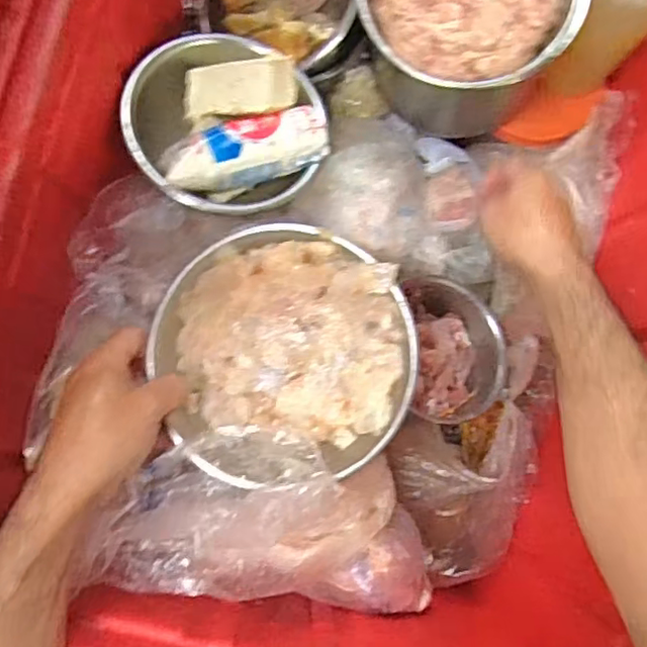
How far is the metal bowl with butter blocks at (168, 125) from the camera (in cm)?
49.1
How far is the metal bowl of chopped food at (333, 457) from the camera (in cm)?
42.5
